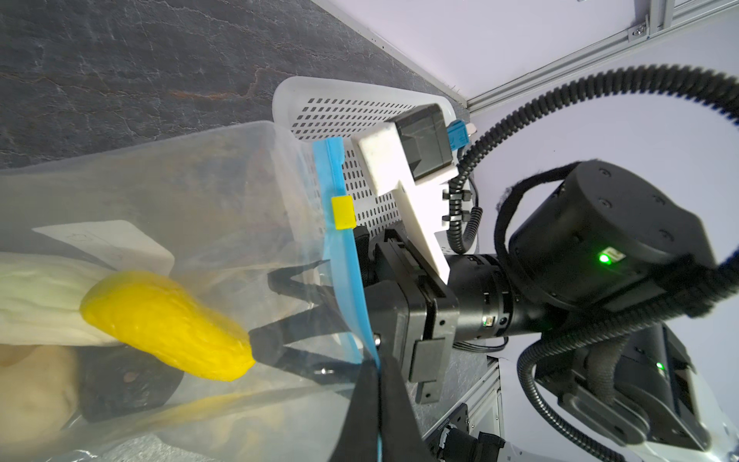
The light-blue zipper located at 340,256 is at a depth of 10.4 cm.
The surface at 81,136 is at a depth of 21.7 cm.
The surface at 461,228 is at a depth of 17.1 cm.
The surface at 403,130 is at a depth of 12.8 cm.
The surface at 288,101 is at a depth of 24.3 cm.
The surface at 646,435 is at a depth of 14.8 cm.
